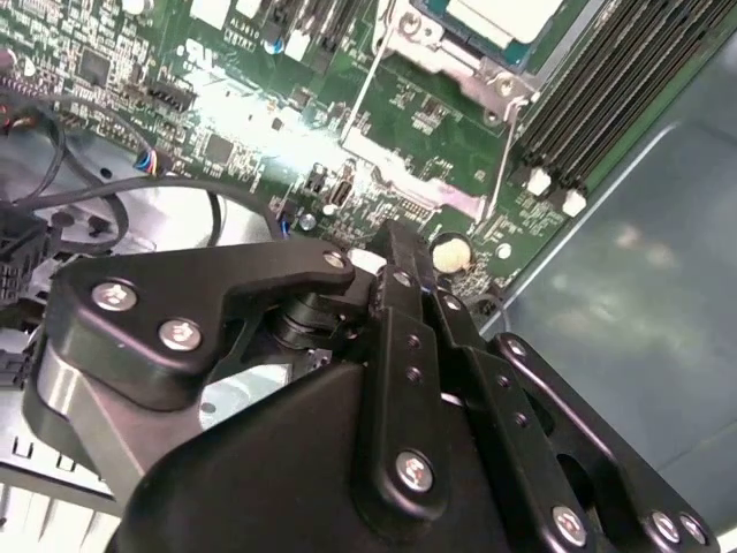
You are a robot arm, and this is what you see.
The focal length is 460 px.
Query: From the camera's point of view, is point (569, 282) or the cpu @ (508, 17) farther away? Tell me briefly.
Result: Between the cpu @ (508, 17) and point (569, 282), the one lying at greater depth is point (569, 282).
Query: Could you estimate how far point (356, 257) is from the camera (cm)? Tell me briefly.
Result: The estimated depth of point (356, 257) from the camera is 13.3 cm.
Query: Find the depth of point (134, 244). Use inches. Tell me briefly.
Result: Relative to the camera, point (134, 244) sits at a depth of 10.1 in.
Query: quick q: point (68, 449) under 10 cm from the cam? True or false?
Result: true
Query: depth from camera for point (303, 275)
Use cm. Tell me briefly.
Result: The depth of point (303, 275) is 10.2 cm.
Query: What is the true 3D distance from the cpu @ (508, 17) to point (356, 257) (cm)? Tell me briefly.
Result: The distance separating the cpu @ (508, 17) and point (356, 257) is roughly 11.8 cm.
